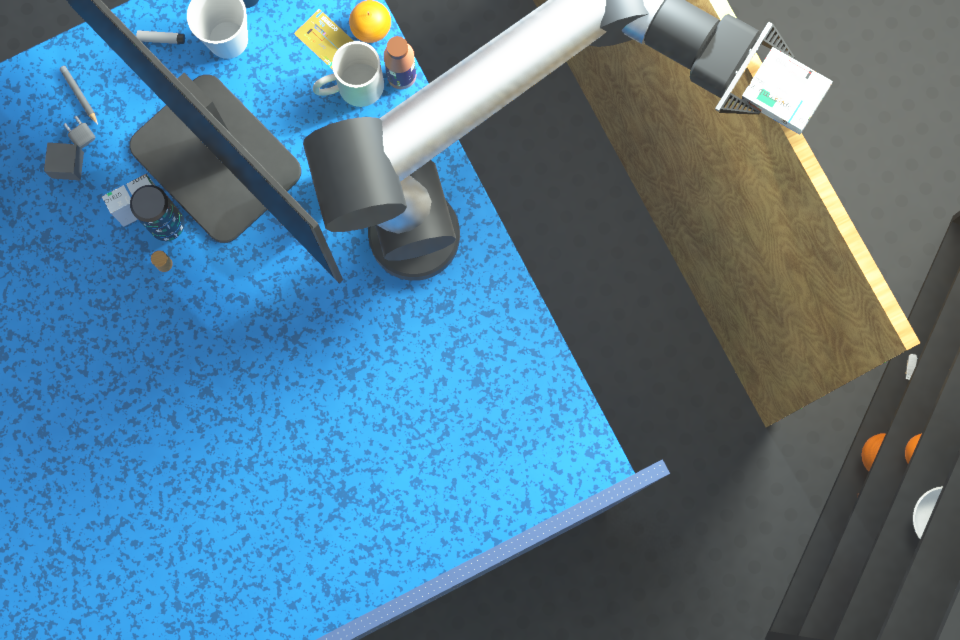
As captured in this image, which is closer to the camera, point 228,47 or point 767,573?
point 228,47

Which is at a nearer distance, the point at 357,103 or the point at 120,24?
the point at 120,24

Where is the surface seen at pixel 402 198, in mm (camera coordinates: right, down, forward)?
(-93, -145, 1909)

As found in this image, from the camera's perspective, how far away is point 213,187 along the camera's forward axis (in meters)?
2.340

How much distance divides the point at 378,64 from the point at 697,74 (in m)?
0.487

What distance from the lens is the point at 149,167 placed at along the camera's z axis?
234.5 centimetres

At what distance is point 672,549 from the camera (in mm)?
3032

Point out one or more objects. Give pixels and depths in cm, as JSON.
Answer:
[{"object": "cup", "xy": [219, 25], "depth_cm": 238.7}, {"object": "card", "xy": [322, 36], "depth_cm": 238.7}]

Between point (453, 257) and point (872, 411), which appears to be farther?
point (872, 411)

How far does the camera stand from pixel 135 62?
211.6cm

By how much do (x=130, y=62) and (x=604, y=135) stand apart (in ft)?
3.996

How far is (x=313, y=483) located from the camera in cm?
227.9

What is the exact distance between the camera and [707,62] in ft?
6.710

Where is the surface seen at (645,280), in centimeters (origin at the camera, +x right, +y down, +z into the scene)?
(32.3, -7.7, 311.7)

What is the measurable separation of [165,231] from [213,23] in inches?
13.15

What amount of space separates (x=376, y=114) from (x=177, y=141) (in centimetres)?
29.5

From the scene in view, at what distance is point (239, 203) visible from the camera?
2336 mm

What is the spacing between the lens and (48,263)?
7.649ft
